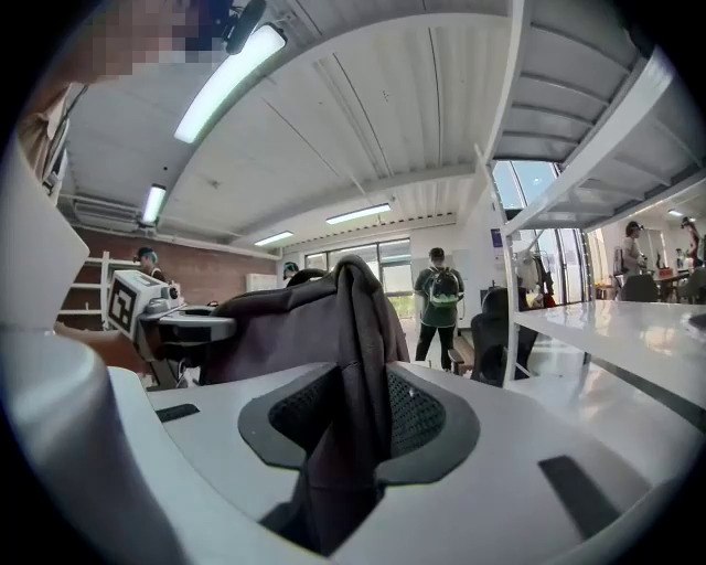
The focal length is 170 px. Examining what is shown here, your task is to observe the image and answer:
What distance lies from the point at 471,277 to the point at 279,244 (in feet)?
18.216

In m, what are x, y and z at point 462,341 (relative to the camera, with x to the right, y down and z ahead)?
(1.981, 1.184, 2.872)

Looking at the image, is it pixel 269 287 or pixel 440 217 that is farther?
pixel 269 287

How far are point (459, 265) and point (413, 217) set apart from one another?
64.00 inches

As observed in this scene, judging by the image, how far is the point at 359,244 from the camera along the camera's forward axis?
15.804 ft

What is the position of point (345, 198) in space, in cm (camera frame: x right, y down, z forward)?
(-25.9, -136.6, 255.9)

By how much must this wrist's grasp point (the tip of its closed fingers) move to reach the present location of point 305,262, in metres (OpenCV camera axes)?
(-1.899, -0.698, 5.311)

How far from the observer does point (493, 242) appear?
10.617 feet

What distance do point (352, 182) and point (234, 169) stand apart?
5.771ft

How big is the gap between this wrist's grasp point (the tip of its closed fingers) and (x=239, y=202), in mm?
3609

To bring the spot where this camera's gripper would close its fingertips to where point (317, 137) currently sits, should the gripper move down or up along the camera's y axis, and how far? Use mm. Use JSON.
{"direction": "up", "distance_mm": 1668}

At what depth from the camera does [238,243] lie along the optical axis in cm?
411.1

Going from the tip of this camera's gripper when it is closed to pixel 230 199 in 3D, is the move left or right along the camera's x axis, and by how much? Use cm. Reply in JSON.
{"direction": "left", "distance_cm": 232.9}

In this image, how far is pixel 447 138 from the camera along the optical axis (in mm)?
1496

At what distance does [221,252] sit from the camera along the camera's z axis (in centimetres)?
385.3

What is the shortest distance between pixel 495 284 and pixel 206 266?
23.474 ft

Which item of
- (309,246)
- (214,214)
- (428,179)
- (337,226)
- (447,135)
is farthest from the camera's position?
(309,246)

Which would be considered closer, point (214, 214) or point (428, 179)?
point (428, 179)

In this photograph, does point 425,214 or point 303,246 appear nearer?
point 425,214

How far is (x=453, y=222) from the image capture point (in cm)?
360.5

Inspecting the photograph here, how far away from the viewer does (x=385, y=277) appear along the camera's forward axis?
463.6 centimetres

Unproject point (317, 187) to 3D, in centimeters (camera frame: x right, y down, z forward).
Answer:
(-72.6, -153.8, 245.7)

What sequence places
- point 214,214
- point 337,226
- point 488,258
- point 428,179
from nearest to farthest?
point 428,179, point 214,214, point 488,258, point 337,226

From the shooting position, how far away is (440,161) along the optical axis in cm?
191.9

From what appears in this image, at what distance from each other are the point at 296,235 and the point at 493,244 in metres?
5.213

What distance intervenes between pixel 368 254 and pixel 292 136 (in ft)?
11.899

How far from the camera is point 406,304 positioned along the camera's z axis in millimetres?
4363
